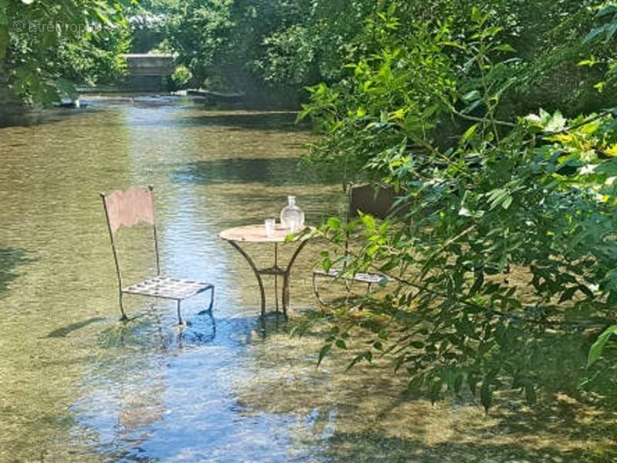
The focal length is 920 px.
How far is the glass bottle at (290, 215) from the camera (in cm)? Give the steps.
Endpoints: (291, 195), (292, 231)
True size: about 31.5 cm
Size in the image = sqrt((292 - 291)^2 + (231 - 195)^2) = 36 px
Depth = focal length * true size / size in the image = 920 * 31.5 / 36 = 805.0 cm
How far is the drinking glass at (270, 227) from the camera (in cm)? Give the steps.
Endpoints: (270, 218), (270, 237)
True size: about 15.8 cm
Size in the image = 237 - 218 = 19 px
Depth = focal length * true size / size in the image = 920 * 15.8 / 19 = 765.1 cm
